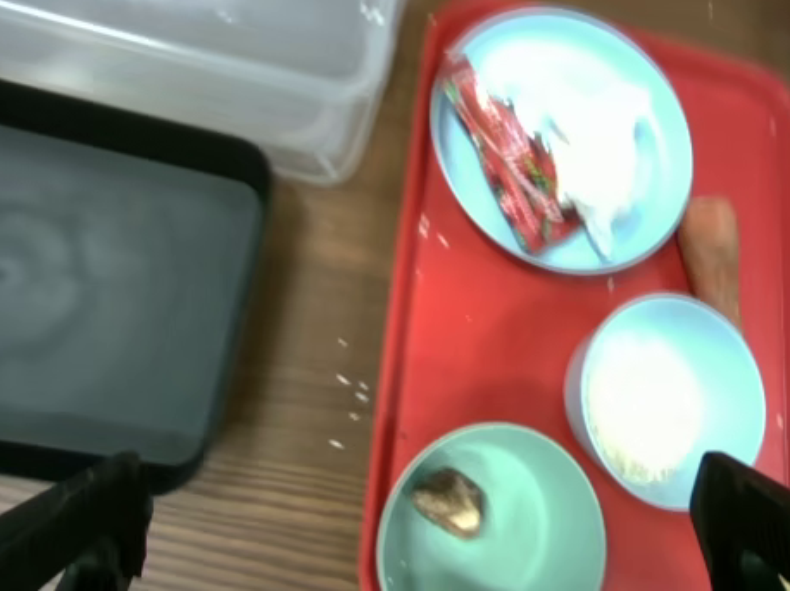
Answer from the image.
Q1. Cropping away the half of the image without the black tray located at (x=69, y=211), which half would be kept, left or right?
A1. left

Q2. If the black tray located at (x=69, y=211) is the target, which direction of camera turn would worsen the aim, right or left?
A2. right

